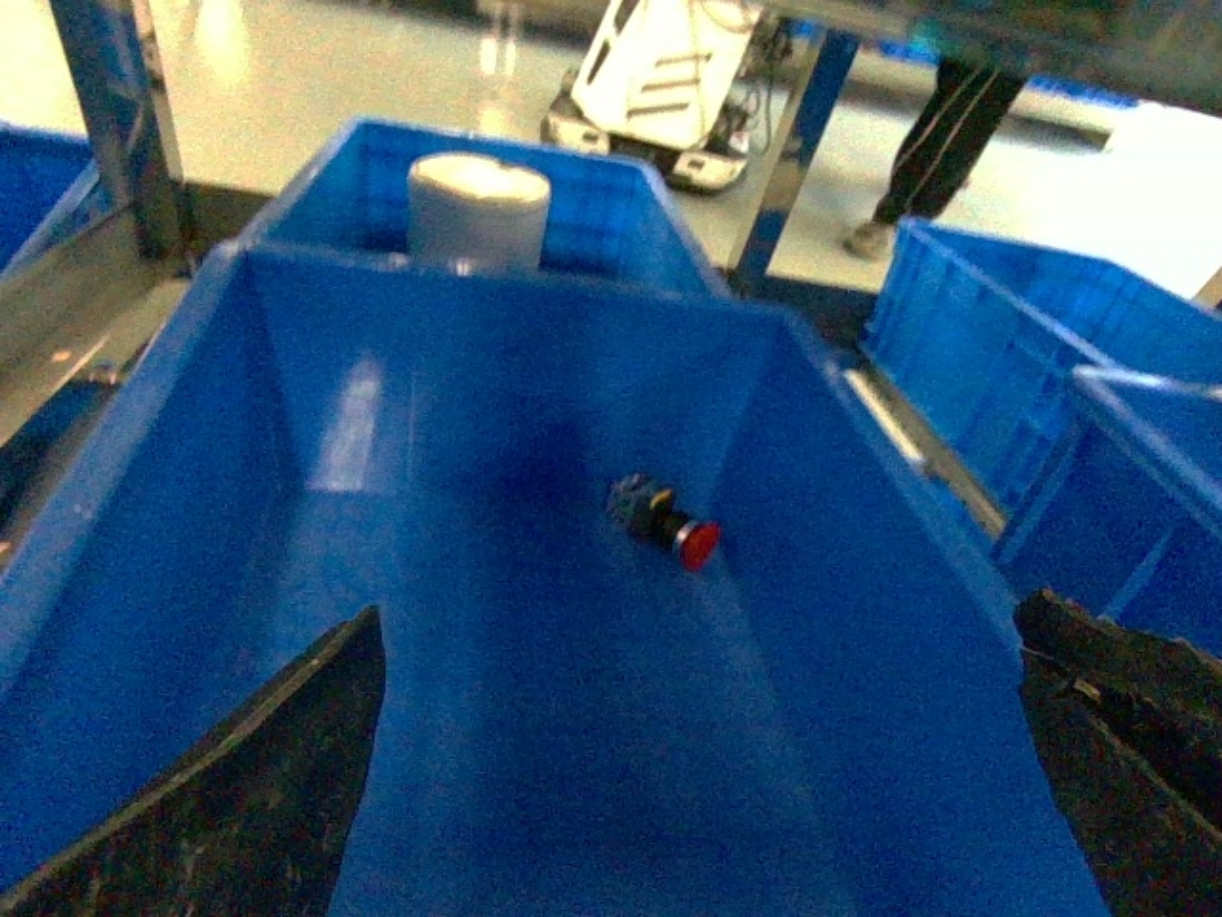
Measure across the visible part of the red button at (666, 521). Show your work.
Physical size ≈ 8.5 cm
Edge pixels: (611, 487), (713, 550)
Size in the image = √((713 − 611)² + (550 − 487)²) = 120 px
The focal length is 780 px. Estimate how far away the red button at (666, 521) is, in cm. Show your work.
Distance = focal length × physical size ÷ size in the image = 780 × 8.5 ÷ 120 = 55.2 cm
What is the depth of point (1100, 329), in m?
1.00
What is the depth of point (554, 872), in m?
0.36
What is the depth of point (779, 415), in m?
0.49
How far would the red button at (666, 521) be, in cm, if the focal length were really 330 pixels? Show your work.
Distance = focal length × physical size ÷ size in the image = 330 × 8.5 ÷ 120 = 23.4 cm
